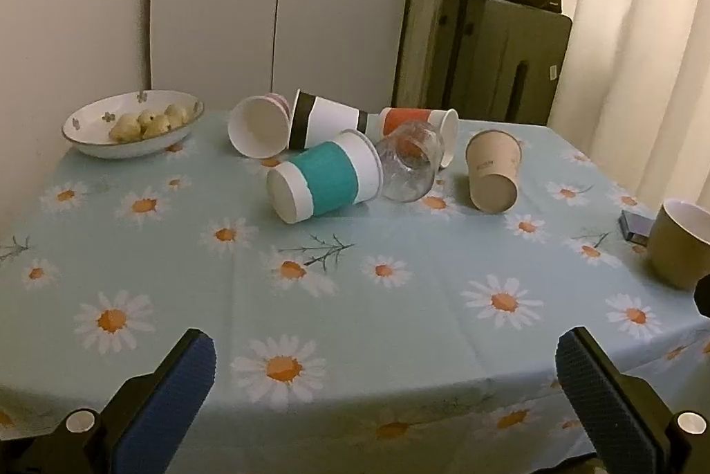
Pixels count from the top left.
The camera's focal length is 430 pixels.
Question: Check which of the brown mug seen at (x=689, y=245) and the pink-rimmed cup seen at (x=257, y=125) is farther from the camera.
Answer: pink-rimmed cup

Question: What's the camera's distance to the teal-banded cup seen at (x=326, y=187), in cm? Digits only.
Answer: 37.6

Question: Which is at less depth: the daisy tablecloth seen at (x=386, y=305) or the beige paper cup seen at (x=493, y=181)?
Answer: daisy tablecloth

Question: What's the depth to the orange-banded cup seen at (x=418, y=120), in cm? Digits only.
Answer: 51.6

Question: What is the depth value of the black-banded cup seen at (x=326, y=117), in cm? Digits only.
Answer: 50.0

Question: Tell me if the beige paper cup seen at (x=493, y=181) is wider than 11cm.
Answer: no

